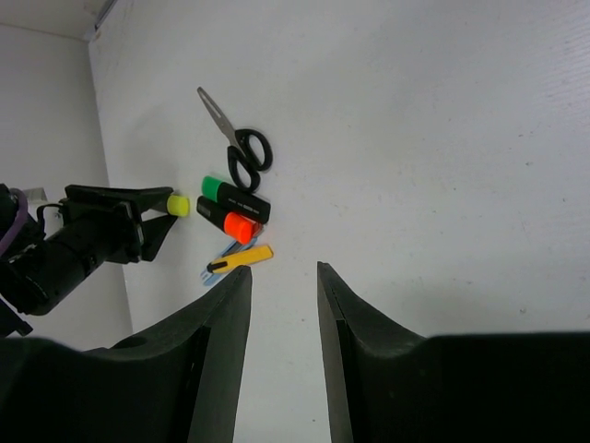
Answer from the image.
Which would the camera see as farther away: point x=267, y=409 or point x=495, y=329? Use a full sentence.
Answer: Comparing point x=267, y=409 with point x=495, y=329, the object at greater depth is point x=267, y=409.
Is point x=78, y=307 more than 26 centimetres from where the picture was taken?
Answer: Yes
Point x=491, y=200 nearer to the lens than point x=324, y=73?
Answer: Yes
Is point x=4, y=133 more remote from the camera than point x=281, y=365?
Answer: Yes
How far is it from point x=495, y=329 over to point x=267, y=409? Use a full sentence.
Answer: From point x=495, y=329 to point x=267, y=409 it is 28.3 centimetres.
